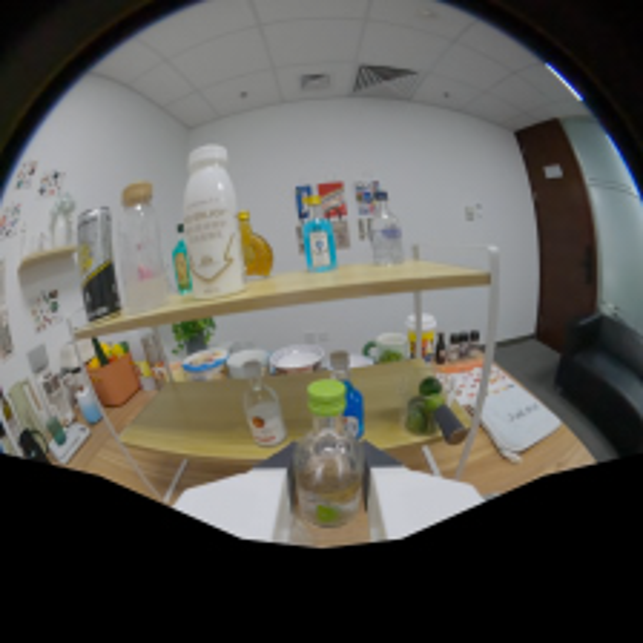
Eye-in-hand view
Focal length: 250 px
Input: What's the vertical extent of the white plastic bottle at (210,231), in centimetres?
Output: 30.6 cm.
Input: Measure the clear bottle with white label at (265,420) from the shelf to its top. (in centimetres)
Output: 9.4 cm.
